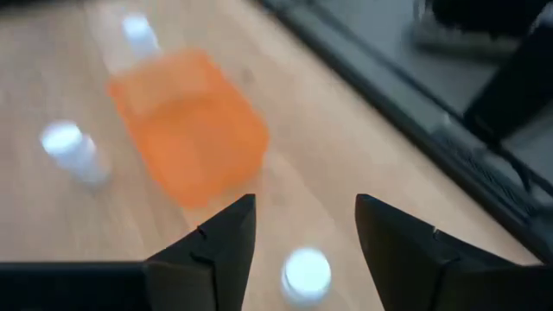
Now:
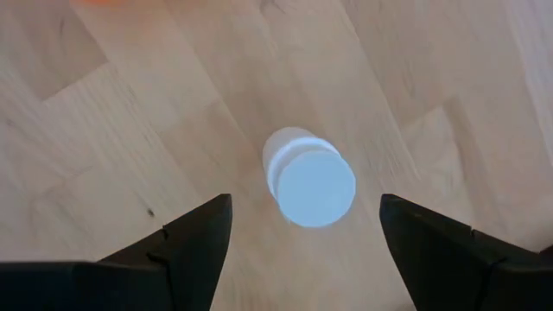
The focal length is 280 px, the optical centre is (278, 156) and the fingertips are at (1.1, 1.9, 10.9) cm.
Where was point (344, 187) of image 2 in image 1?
[322, 270]
